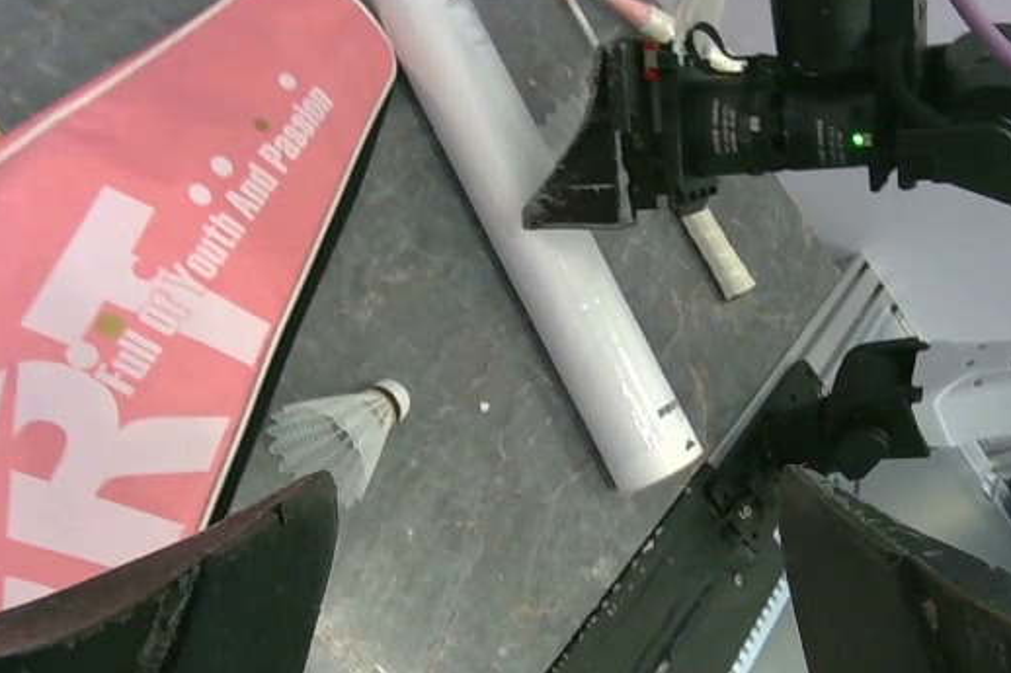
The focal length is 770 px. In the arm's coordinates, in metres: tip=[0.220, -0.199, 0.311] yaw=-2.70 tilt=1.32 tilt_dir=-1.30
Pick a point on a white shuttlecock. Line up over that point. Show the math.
White shuttlecock: pixel (338, 435)
Going straight down, the gripper lands at: (230, 608)
Offset right in the picture ≈ 0.036 m
Offset up in the picture ≈ 0.089 m
Picture right, in the arm's axes = (cos(yaw), sin(yaw)) = (cos(-2.70), sin(-2.70)) = (-0.904, -0.427)
Picture up, in the arm's axes = (-sin(yaw), cos(yaw)) = (0.427, -0.904)
Move = offset right × picture right + offset up × picture up = 0.036 × (-0.904, -0.427) + 0.089 × (0.427, -0.904) = (0.005, -0.096) m
Target = tip + move = (0.220, -0.199) + (0.005, -0.096) = (0.225, -0.295) m
Length of the move = √(0.005² + (-0.096)²) = 0.096 m
Lined up already (within 0.02 m)? 0.096 ≥ 0.02, so no
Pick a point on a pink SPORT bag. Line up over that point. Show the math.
Pink SPORT bag: pixel (120, 252)
Going straight down, the gripper lands at: (230, 608)
Offset right in the picture ≈ -0.084 m
Offset up in the picture ≈ 0.164 m
Picture right, in the arm's axes = (cos(yaw), sin(yaw)) = (cos(-2.70), sin(-2.70)) = (-0.904, -0.427)
Picture up, in the arm's axes = (-sin(yaw), cos(yaw)) = (0.427, -0.904)
Move = offset right × picture right + offset up × picture up = -0.084 × (-0.904, -0.427) + 0.164 × (0.427, -0.904) = (0.146, -0.112) m
Target = tip + move = (0.220, -0.199) + (0.146, -0.112) = (0.366, -0.311) m
Length of the move = √(0.146² + (-0.112)²) = 0.184 m
Lined up already (within 0.02 m)? 0.184 ≥ 0.02, so no
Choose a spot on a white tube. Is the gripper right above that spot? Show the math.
White tube: pixel (559, 272)
Going straight down, the gripper lands at: (230, 608)
Offset right in the picture ≈ 0.162 m
Offset up in the picture ≈ 0.220 m
Picture right, in the arm's axes = (cos(yaw), sin(yaw)) = (cos(-2.70), sin(-2.70)) = (-0.904, -0.427)
Picture up, in the arm's axes = (-sin(yaw), cos(yaw)) = (0.427, -0.904)
Move = offset right × picture right + offset up × picture up = 0.162 × (-0.904, -0.427) + 0.220 × (0.427, -0.904) = (-0.053, -0.268) m
Target = tip + move = (0.220, -0.199) + (-0.053, -0.268) = (0.167, -0.467) m
Length of the move = √((-0.053)² + (-0.268)²) = 0.273 m
Lined up (within 0.02 m)? 0.273 ≥ 0.02, so no
